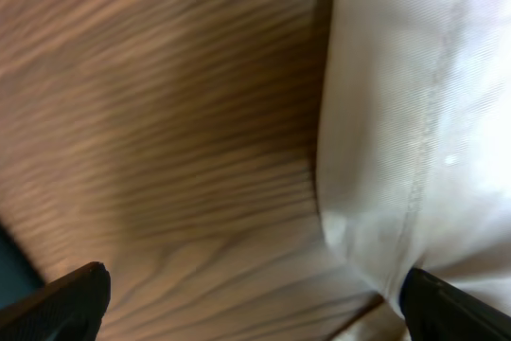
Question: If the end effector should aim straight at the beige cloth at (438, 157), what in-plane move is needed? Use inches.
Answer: 2.3 inches to the right, 1.3 inches up

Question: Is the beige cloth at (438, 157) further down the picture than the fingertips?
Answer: No

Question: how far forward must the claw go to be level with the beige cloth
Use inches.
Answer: Approx. 0.7 inches

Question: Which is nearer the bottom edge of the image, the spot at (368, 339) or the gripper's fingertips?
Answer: The spot at (368, 339)

